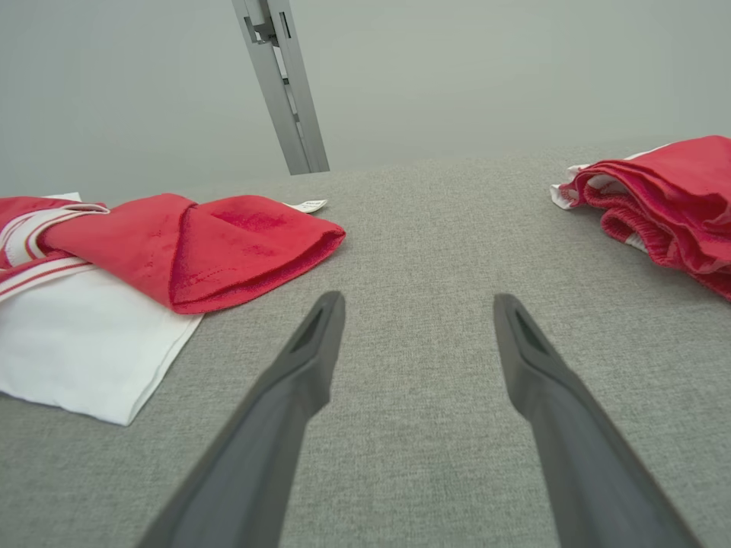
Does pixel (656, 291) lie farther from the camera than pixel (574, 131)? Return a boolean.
False
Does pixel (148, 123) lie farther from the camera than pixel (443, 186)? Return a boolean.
True
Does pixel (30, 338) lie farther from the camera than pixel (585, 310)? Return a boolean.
True
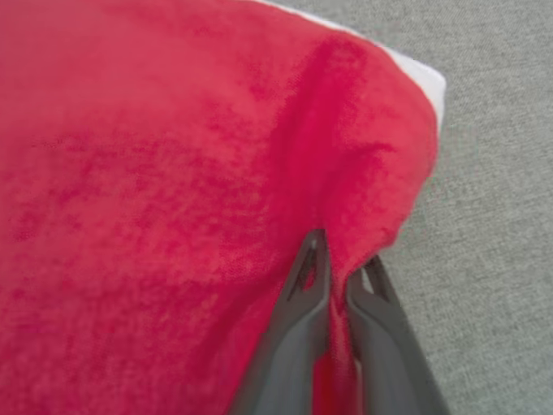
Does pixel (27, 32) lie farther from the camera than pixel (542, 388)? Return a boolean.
True
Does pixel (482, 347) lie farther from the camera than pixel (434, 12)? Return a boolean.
False
